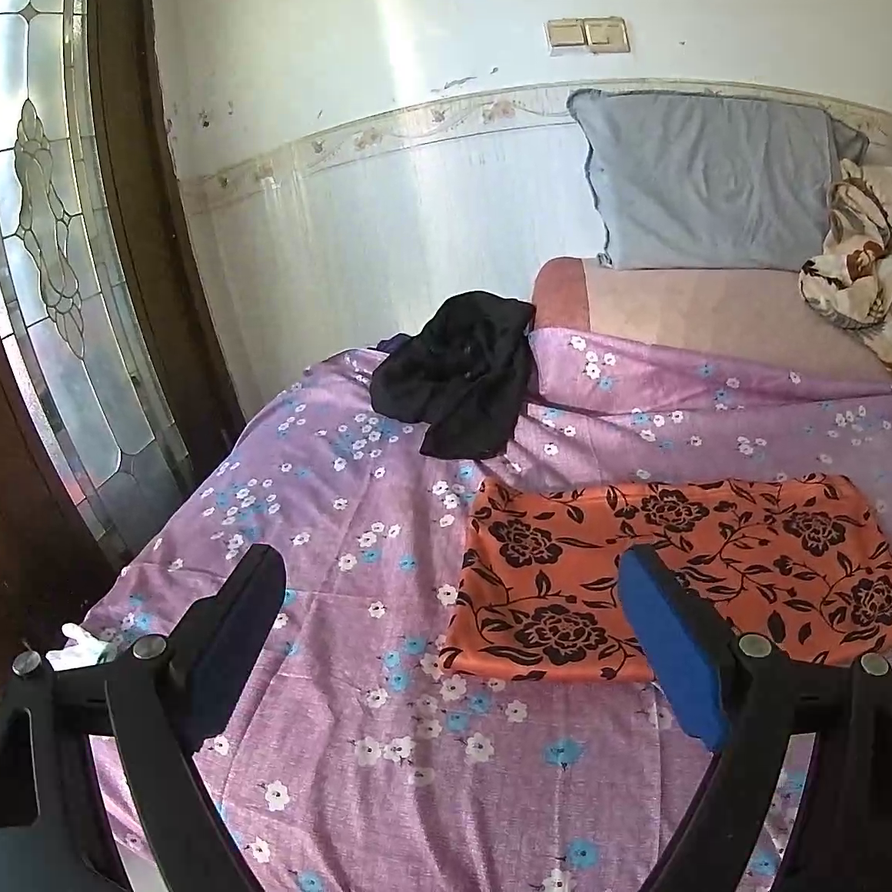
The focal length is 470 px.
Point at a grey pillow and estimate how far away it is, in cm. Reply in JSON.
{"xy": [695, 178], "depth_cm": 70.2}
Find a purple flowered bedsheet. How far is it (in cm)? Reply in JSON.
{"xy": [357, 768], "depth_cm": 28.4}
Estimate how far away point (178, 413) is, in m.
1.028
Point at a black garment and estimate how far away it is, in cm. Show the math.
Location: (460, 376)
Endpoints: (389, 357), (526, 391)
Size in pixels = √((526 − 389)² + (391 − 357)²) = 141 px
True size ≈ 22.9 cm
Depth = focal length × true size ÷ size in pixels = 470 × 22.9 ÷ 141 = 76.3 cm
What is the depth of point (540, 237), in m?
0.937
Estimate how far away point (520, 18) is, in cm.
70.8
